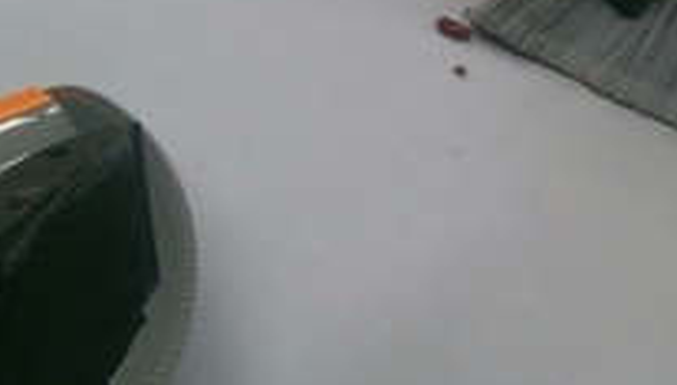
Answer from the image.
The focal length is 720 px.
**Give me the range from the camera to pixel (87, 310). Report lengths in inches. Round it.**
Somewhere near 3 in.

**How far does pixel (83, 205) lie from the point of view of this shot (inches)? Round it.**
Depth: 3 in.

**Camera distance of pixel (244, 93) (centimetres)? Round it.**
It's roughly 28 cm from the lens.

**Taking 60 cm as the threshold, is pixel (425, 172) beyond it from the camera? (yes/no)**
no

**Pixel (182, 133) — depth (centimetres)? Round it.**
Looks like 26 cm.

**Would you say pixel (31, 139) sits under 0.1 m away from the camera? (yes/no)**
no

